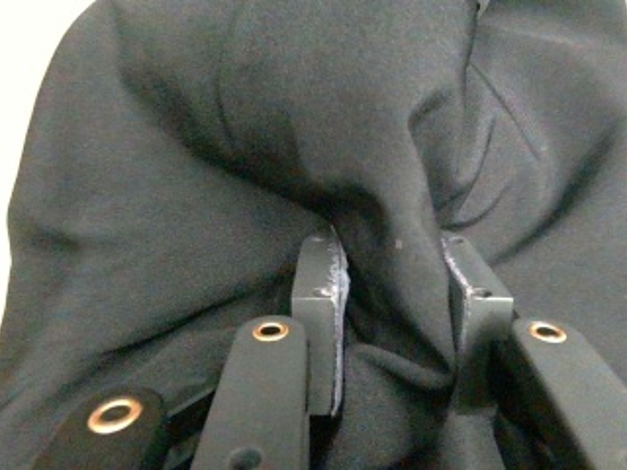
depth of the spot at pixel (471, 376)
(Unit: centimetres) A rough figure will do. Looks like 8 cm.
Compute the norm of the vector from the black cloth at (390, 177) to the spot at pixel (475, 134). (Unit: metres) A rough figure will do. Approximately 0.04 m.
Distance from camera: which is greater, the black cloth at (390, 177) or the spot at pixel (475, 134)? the spot at pixel (475, 134)
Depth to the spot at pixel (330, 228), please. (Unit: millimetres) Close to 105 mm.
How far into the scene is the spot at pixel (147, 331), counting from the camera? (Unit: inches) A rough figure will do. About 4 in from the camera.
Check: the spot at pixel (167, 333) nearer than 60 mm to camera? no
